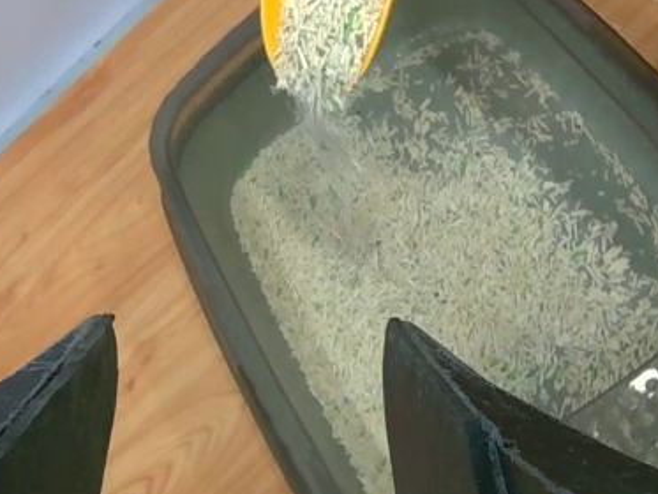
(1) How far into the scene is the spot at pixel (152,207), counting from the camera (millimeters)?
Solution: Somewhere near 568 millimeters.
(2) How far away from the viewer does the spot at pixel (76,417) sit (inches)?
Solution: 4.3 inches or so.
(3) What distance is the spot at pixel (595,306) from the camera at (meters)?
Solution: Depth: 0.425 meters.
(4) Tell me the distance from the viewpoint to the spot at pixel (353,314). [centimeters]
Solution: Close to 47.0 centimeters.
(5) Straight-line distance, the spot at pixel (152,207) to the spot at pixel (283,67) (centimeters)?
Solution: Straight line: 26.0 centimeters.
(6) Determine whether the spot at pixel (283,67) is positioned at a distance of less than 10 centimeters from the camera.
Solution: nope
